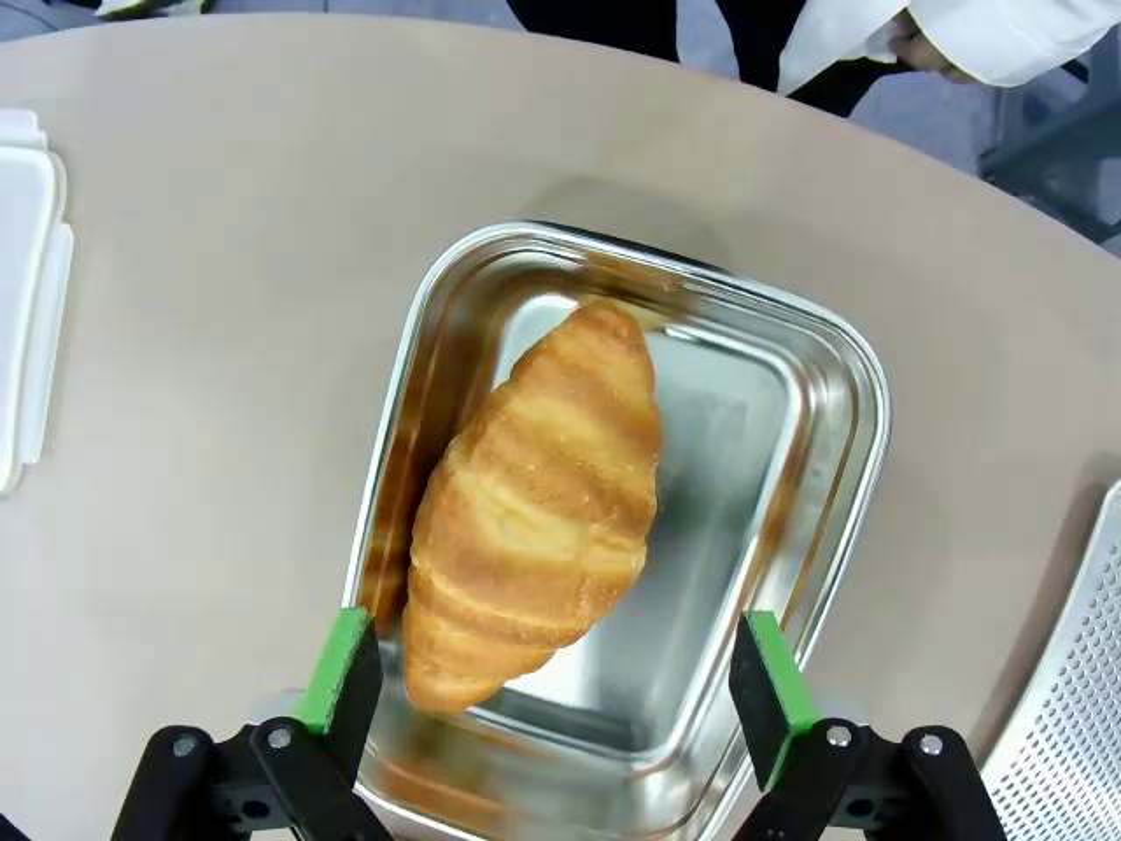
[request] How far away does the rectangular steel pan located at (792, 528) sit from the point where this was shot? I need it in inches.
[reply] 7.3 in.
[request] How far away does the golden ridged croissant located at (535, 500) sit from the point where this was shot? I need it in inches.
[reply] 6.6 in.
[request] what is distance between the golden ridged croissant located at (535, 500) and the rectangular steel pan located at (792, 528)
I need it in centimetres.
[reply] 8.0 cm.
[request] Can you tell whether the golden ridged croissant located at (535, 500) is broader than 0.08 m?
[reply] No.
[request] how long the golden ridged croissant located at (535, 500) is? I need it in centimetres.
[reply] 12.1 cm.
